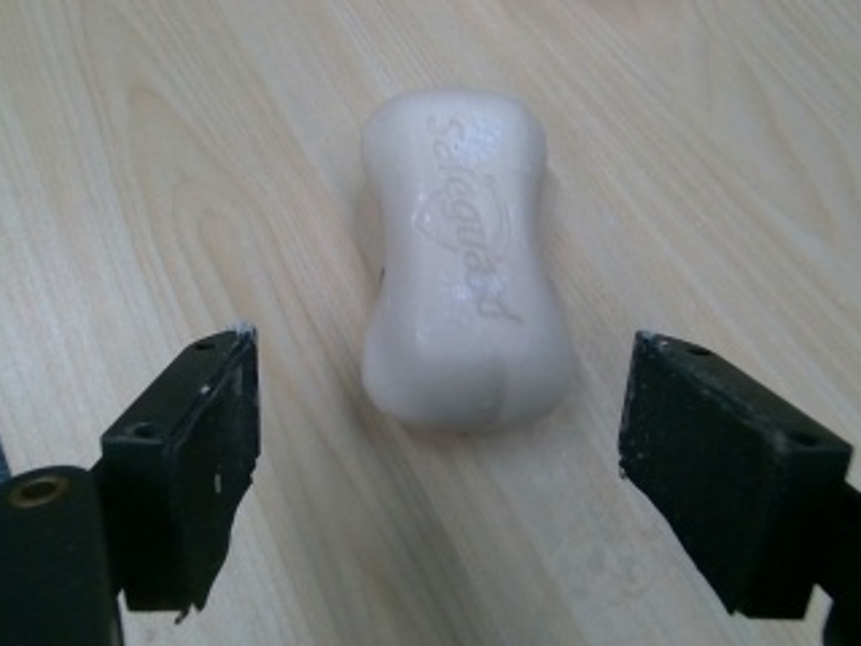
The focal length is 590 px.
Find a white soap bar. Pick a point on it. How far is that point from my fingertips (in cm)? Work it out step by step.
Where the fingertips would meet: at (430, 356), depth ≈ 11.2 cm
White soap bar: at (469, 356), depth ≈ 13.1 cm
Ahead = object depth − fingertip depth = 13.1 − 11.2 = 1.9 cm
Right of the fingertips ≈ 1.0 cm
Down from the fingertips ≈ 0.1 cm
Total distance = √(ahead² + right² + down²) = √(1.9² + 1.0² + 0.1²) = 2.1 cm
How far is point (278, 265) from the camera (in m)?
0.168
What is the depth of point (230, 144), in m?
0.180
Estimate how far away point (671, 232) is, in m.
0.178
